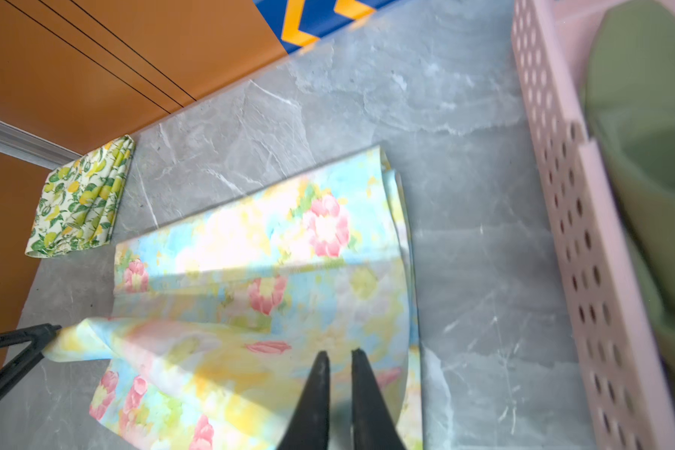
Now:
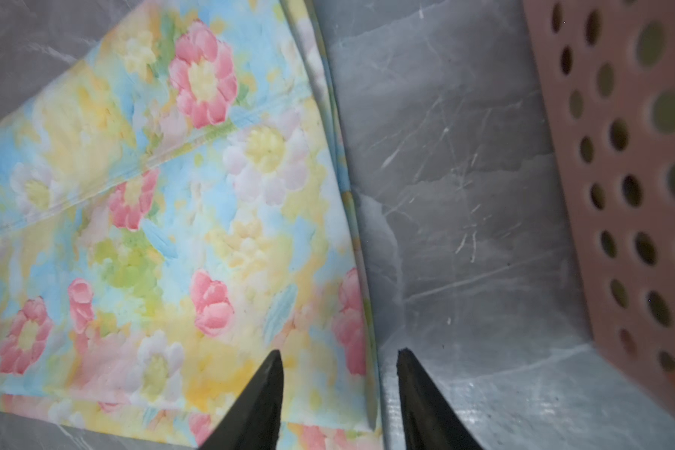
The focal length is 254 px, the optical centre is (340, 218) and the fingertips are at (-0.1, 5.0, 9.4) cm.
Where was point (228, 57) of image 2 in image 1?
[345, 218]
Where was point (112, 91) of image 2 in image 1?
[262, 218]
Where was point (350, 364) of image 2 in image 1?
out of view
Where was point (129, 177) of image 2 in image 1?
[263, 275]
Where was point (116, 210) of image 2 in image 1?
[253, 297]
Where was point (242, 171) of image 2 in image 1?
[345, 293]
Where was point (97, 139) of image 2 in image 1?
[243, 244]
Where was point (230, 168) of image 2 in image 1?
[338, 290]
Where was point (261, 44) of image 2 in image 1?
[369, 217]
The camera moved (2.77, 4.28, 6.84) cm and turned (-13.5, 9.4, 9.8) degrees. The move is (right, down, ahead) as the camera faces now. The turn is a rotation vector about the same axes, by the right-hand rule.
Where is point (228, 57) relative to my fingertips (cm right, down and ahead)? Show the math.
Match in image 1: (345, 218)
Lens distortion: small, but non-square pixels can throw off triangulation
Depth ≈ 13.2 cm
Right of the camera ≈ -5.8 cm
Down from the camera ≈ -7.8 cm
From the fingertips = (right, down, depth) - fingertips = (-5.8, -7.8, 13.2) - (-0.1, 5.0, 9.4) = (-5.7, -12.8, 3.8) cm
Between the fingers? no
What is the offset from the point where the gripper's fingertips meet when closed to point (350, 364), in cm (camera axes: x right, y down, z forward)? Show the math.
Match in image 1: out of view, so can't triangulate
Depth ≈ 11.0 cm
Right of the camera ≈ 0.4 cm
Down from the camera ≈ 6.0 cm
From the fingertips = (right, down, depth) - fingertips = (0.4, 6.0, 11.0) - (-0.1, 5.0, 9.4) = (0.5, 1.0, 1.6) cm
Between the fingers? maybe
